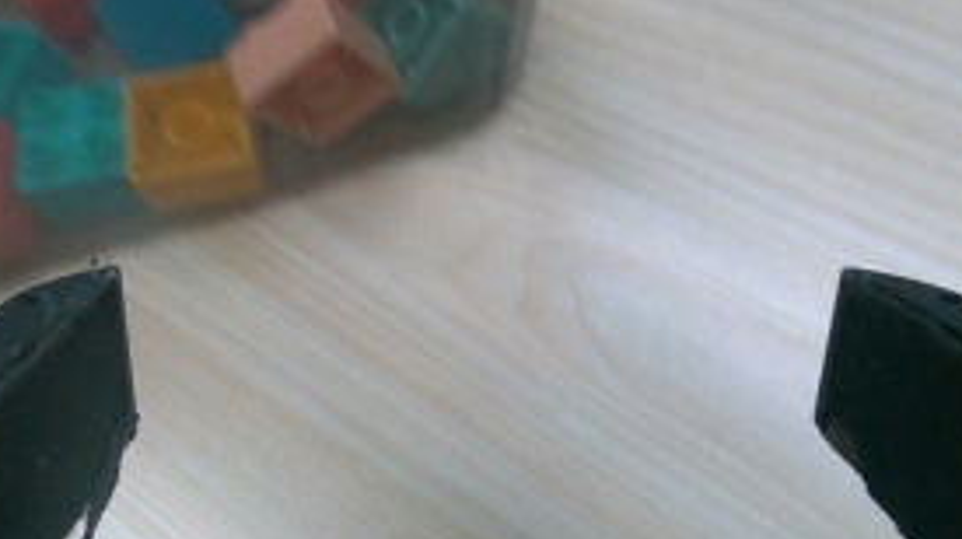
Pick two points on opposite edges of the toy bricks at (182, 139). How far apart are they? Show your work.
Real size ≈ 3.0 cm
Opposite edges: (128, 151), (254, 124)
Size in pixels = √((254 - 128)² + (151 - 124)²) = 129 px
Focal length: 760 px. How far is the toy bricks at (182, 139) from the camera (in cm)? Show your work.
Depth = focal length · real size / size in pixels = 760 · 3.0 / 129 = 17.7 cm
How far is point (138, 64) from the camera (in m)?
0.15
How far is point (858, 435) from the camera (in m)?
0.09
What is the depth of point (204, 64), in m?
0.16
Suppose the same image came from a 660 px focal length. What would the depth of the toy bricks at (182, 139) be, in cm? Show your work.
Depth = focal length · real size / size in pixels = 660 · 3.0 / 129 = 15.3 cm
